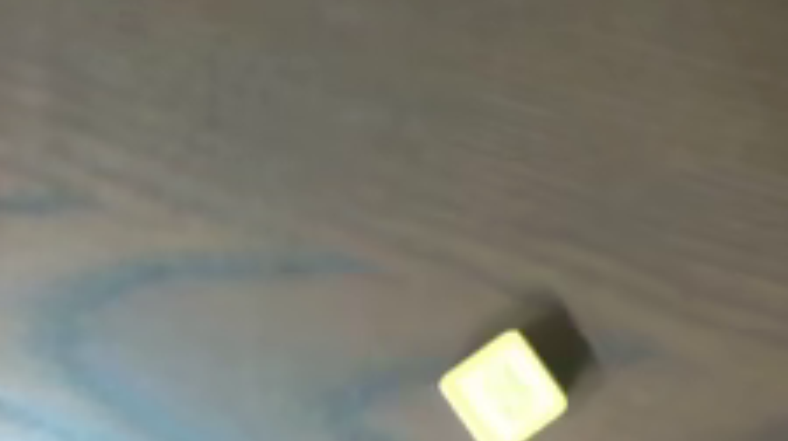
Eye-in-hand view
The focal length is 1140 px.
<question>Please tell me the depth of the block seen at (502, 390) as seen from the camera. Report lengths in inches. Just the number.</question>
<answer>13.9</answer>
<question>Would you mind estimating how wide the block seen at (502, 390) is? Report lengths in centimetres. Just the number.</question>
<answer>3.0</answer>
